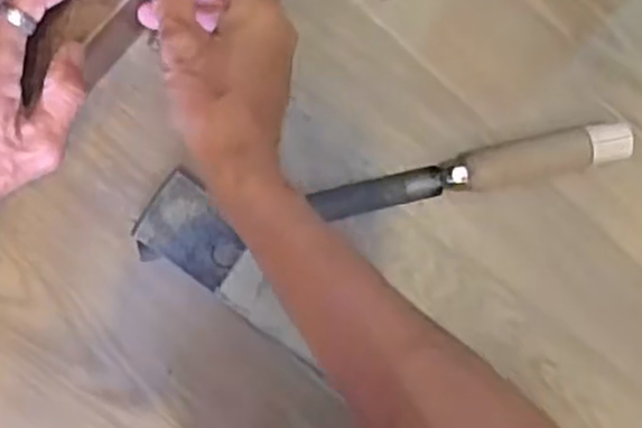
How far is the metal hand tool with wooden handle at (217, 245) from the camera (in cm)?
50.8
